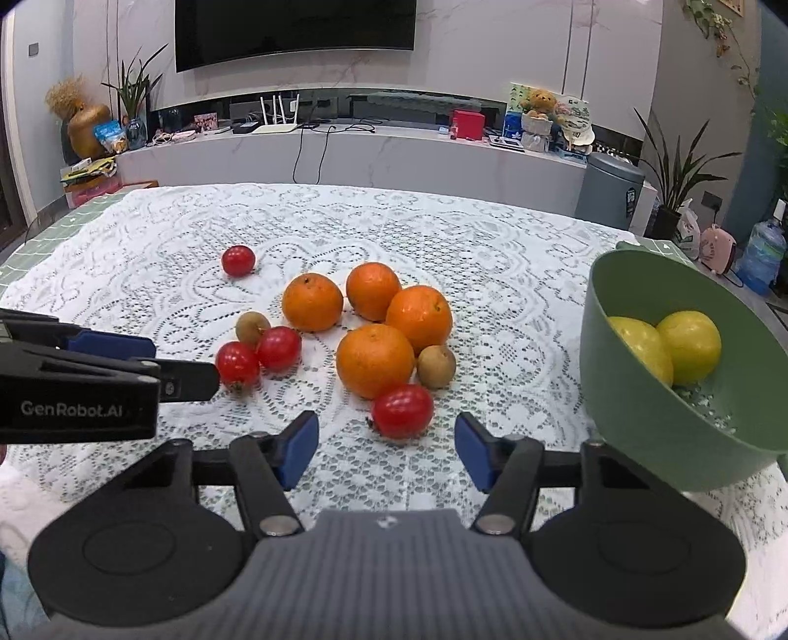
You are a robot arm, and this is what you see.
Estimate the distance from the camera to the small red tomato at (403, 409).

around 0.195m

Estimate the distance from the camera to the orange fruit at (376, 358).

around 0.210m

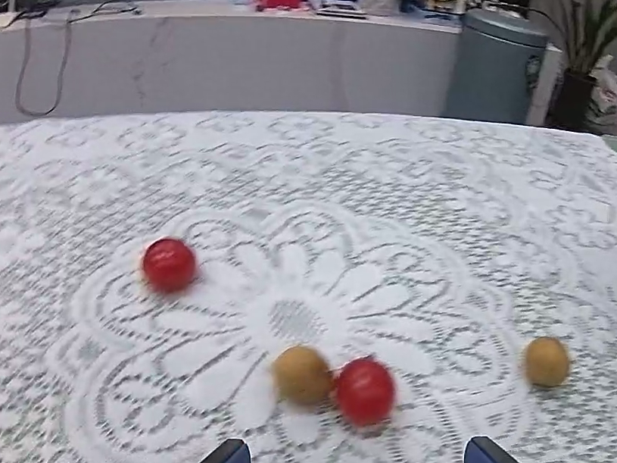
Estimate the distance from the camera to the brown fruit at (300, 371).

around 0.251m

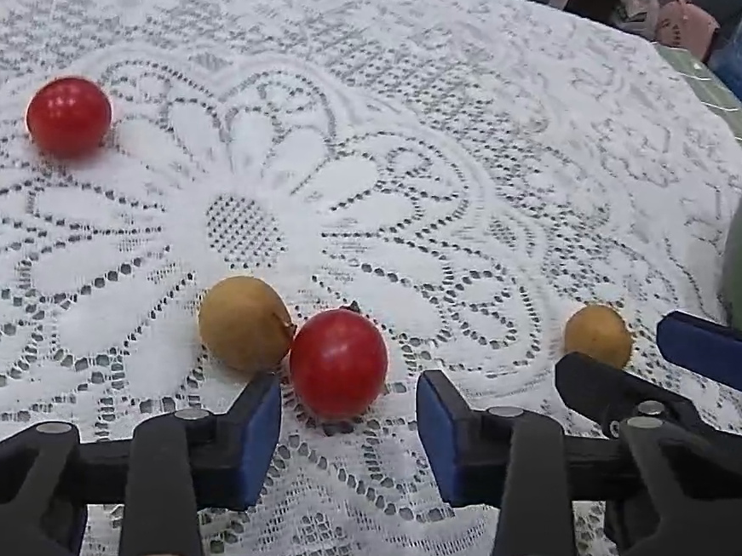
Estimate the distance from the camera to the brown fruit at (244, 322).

around 0.173m

